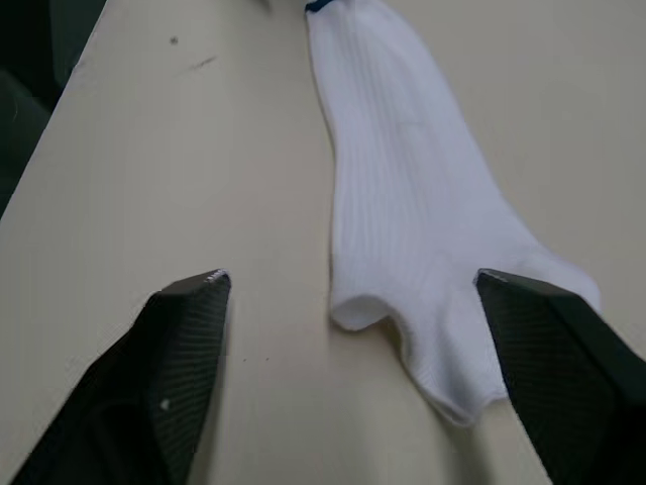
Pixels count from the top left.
shallower of the point at (x=281, y=371) and the point at (x=264, y=199): the point at (x=281, y=371)
the point at (x=446, y=133) camera distance: 188 mm
nearer item, the point at (x=355, y=449) vs the point at (x=427, y=75): the point at (x=355, y=449)
distance camera to the point at (x=75, y=295): 104 mm
